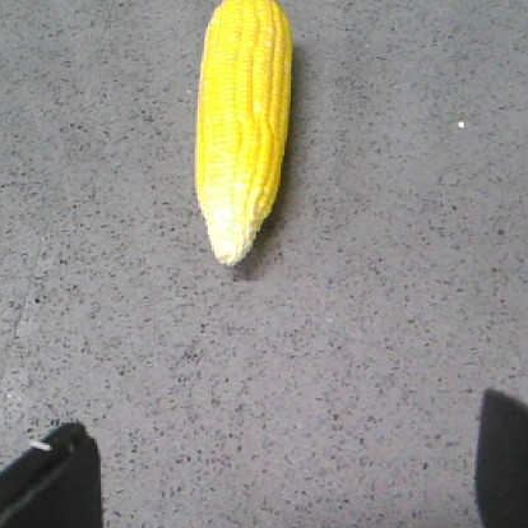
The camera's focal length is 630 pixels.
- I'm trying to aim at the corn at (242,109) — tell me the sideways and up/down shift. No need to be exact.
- Left by 2 centimeters; up by 5 centimeters
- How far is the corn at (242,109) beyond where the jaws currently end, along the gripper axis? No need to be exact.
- 23 centimeters
